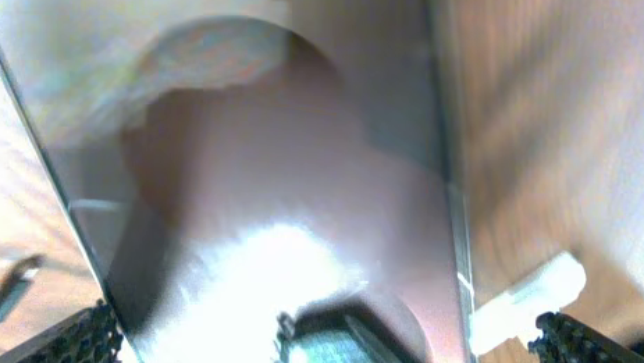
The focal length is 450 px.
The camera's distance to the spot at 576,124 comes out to 34.9 cm.
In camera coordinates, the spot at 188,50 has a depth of 18.2 cm.
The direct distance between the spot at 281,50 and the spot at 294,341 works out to 13.9 cm.
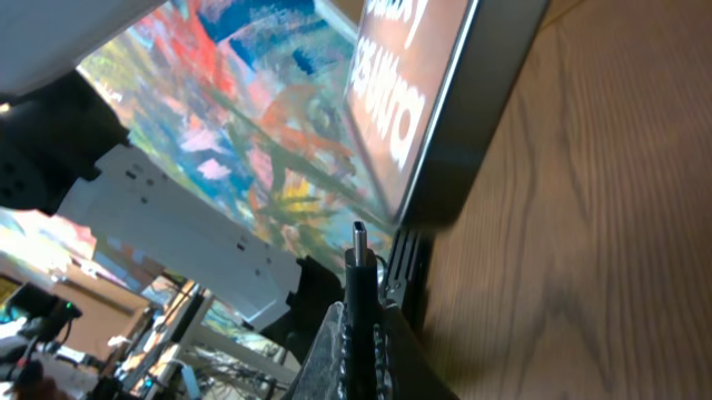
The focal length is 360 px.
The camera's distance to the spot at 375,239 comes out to 129.9 cm.
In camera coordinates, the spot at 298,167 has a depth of 112.9 cm.
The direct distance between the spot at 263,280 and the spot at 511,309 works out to 23.2 cm.
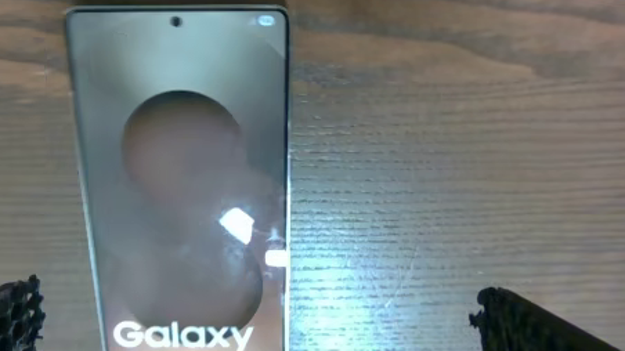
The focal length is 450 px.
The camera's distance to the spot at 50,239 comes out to 17.3 cm.
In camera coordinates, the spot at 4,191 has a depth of 16.5 cm.
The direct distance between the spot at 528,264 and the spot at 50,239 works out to 20.1 cm.
